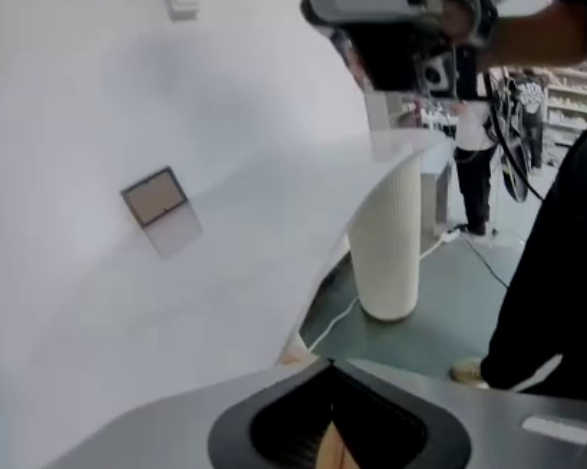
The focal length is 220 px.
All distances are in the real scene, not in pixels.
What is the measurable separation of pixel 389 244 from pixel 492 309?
2.012 feet

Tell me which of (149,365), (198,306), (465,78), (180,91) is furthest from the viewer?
(180,91)

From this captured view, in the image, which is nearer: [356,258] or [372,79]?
[372,79]

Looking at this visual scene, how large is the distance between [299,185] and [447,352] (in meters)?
0.824

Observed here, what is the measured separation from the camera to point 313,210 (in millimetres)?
328

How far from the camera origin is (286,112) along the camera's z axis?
84.2 cm

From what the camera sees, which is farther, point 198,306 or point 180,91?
point 180,91

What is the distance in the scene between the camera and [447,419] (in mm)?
39

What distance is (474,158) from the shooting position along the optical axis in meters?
1.152

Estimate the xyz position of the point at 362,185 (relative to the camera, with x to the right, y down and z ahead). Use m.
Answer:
(0.113, -0.084, 0.348)

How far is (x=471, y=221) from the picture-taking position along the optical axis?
135.1 cm

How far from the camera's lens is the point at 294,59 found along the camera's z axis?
2.690 feet

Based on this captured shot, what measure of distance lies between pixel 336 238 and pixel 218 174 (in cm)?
58.3

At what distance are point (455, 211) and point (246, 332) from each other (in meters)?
2.015

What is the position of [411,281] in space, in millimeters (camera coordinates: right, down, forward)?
(472, 188, 777)

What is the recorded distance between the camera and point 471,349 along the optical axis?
1.959 ft

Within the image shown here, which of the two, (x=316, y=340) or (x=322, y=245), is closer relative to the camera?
(x=322, y=245)

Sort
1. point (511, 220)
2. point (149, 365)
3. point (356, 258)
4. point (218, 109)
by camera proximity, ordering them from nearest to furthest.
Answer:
point (149, 365)
point (218, 109)
point (356, 258)
point (511, 220)

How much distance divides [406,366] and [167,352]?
0.828 meters

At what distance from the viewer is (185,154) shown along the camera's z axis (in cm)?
62.9

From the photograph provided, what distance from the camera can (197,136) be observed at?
64.3 cm

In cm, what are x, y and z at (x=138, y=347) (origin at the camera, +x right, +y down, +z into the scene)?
(-17.2, 11.6, 19.6)

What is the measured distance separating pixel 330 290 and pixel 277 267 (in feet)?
3.087
